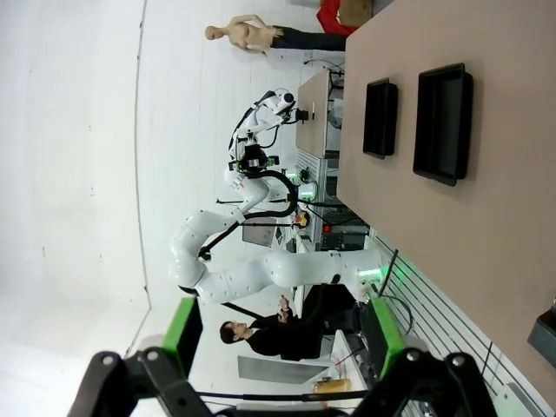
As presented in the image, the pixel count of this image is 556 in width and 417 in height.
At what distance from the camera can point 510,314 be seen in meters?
0.310

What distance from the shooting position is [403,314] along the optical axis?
849 mm

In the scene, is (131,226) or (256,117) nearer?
(256,117)

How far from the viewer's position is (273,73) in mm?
3214

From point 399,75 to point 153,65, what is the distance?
10.383ft

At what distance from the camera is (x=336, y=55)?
3.278m

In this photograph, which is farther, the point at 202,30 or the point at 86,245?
the point at 86,245

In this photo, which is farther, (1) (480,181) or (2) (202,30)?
(2) (202,30)

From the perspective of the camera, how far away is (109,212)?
331.1cm

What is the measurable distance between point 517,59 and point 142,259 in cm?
385.9

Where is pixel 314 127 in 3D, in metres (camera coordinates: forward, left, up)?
(2.208, -0.257, 0.652)

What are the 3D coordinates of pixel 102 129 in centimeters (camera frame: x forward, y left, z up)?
(305.3, 200.0, 98.3)

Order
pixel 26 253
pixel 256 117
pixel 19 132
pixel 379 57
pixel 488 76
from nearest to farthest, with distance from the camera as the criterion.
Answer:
1. pixel 488 76
2. pixel 379 57
3. pixel 256 117
4. pixel 19 132
5. pixel 26 253

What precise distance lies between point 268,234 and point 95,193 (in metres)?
2.104

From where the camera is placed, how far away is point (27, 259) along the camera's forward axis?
3285mm

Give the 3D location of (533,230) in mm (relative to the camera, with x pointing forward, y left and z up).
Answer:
(285, -307, -17)

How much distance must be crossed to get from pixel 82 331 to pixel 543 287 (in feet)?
12.948

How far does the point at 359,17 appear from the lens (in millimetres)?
2535

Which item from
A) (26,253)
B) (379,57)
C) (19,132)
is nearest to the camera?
(379,57)

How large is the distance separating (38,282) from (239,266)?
13.447 feet

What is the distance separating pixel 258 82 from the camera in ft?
10.533

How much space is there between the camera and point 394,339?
98 mm

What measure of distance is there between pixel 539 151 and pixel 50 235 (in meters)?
4.447
